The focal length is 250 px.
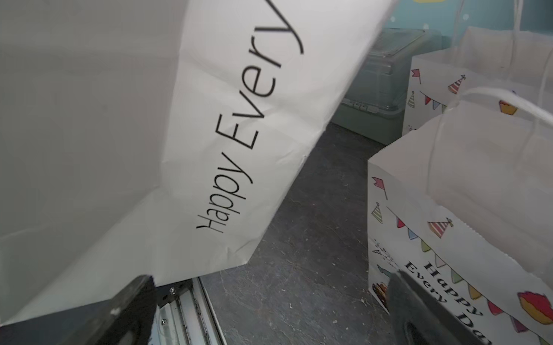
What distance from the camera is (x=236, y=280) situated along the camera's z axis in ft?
1.641

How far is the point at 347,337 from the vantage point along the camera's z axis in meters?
0.397

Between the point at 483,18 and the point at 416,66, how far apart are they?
0.300 m

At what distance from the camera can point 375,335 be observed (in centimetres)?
38.9

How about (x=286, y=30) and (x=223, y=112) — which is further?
(x=223, y=112)

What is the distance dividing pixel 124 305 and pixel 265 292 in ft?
1.396

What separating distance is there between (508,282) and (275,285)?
35.2 cm

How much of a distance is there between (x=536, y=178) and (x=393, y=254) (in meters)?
0.162

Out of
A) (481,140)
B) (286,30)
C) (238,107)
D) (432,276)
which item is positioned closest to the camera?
(286,30)

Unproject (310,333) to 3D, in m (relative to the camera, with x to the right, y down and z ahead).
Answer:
(0.052, 0.235, 0.411)

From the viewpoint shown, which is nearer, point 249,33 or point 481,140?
point 249,33

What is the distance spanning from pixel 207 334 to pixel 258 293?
4.14 inches

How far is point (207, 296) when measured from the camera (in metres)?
0.492

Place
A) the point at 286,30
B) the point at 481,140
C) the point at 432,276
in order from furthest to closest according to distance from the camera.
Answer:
the point at 481,140 → the point at 432,276 → the point at 286,30

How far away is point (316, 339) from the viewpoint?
1.324ft

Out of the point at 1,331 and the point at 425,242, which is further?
the point at 1,331

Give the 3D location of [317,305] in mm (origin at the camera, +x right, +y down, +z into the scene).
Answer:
(68, 206, 436)

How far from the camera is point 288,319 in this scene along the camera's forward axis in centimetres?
43.1

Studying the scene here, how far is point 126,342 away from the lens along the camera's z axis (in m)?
0.085

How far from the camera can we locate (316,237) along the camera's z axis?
1.718 ft

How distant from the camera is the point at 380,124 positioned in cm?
61.6

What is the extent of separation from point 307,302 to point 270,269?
0.092m

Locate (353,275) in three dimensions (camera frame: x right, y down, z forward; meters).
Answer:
(0.134, 0.168, 0.455)
